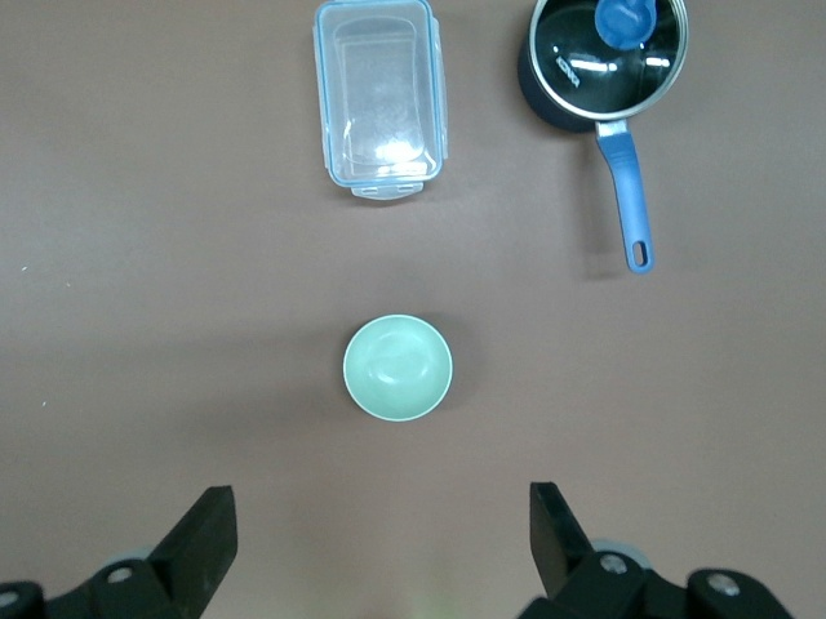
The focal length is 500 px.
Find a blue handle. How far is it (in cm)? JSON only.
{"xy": [625, 183], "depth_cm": 54.7}
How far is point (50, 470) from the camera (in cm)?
67.7
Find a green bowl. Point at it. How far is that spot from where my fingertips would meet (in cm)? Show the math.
Where the fingertips would meet: at (383, 493), depth: about 16.4 cm
Green bowl: at (398, 368), depth: about 65.7 cm
Forward = object depth - fingertip depth = 65.7 - 16.4 = 49.3 cm
Right of the fingertips: about -1.3 cm
Down from the fingertips: about 1.5 cm
Total distance = sqrt(forward^2 + right^2 + down^2) = sqrt(49.3^2 + (-1.3)^2 + 1.5^2) = 49.3 cm
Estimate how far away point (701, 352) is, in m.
0.661
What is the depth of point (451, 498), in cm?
68.6
